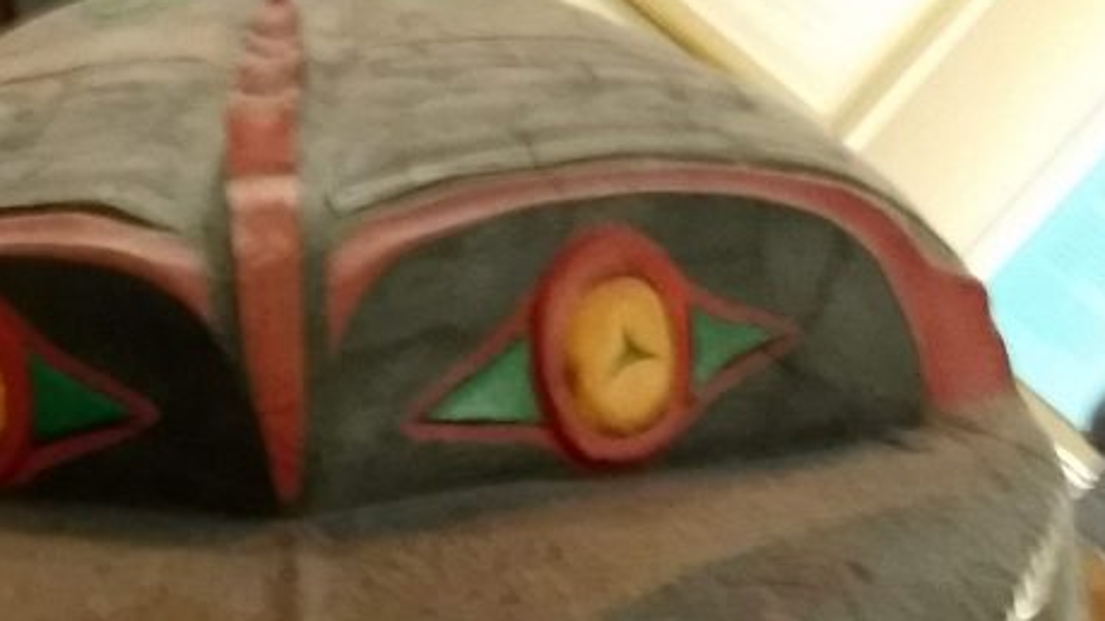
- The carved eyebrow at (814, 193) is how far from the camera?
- The depth is 165 cm.
